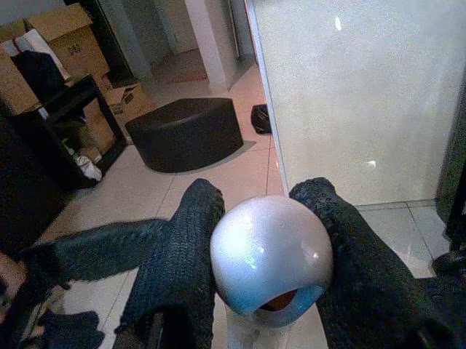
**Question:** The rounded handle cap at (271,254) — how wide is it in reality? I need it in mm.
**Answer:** About 29 mm

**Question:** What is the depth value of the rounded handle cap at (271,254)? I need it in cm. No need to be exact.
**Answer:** About 6 cm

